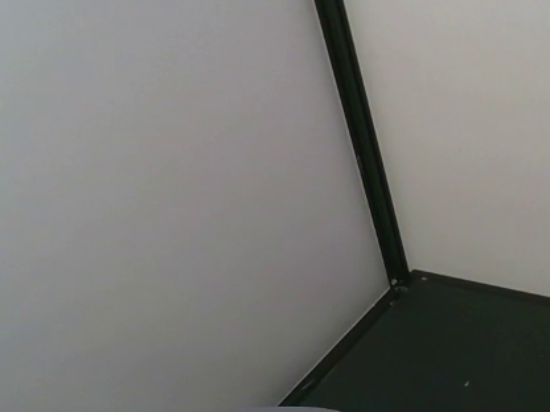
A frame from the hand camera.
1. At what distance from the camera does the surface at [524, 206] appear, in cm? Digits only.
76.6
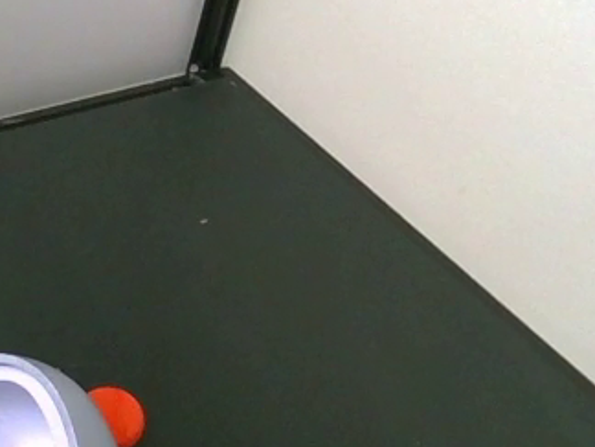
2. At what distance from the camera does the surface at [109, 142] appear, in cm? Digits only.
79.0
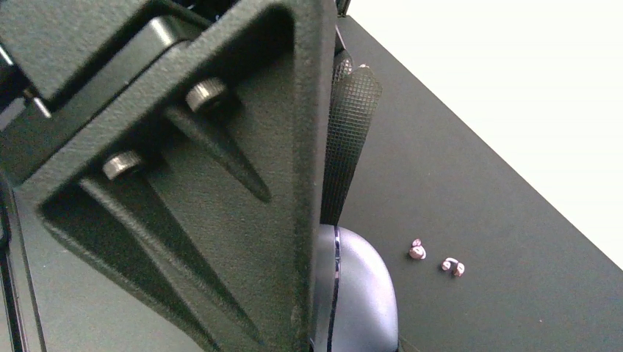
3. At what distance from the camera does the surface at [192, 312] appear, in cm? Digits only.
7.1
